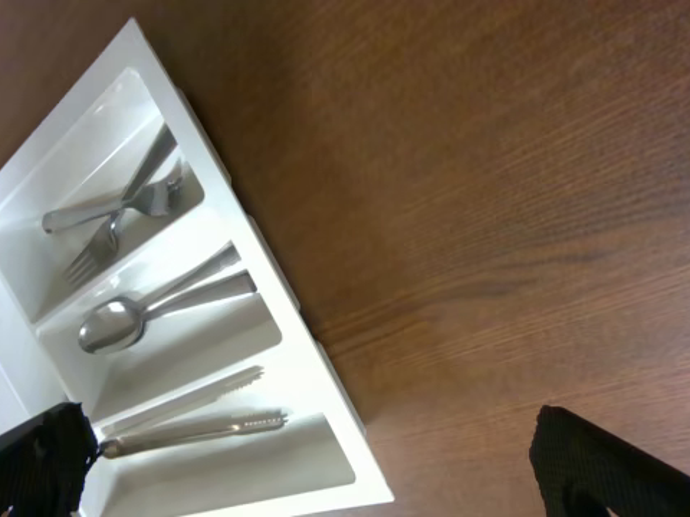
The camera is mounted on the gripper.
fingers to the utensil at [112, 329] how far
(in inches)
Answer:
13.7 inches
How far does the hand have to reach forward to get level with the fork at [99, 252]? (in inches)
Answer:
11.7 inches
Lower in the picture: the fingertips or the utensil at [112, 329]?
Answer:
the fingertips
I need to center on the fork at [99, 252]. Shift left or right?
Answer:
left
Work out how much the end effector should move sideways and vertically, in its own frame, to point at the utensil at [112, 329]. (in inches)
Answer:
left 6.6 inches, then down 5.9 inches
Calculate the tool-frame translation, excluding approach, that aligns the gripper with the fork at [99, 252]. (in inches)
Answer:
left 7.2 inches, then down 3.7 inches
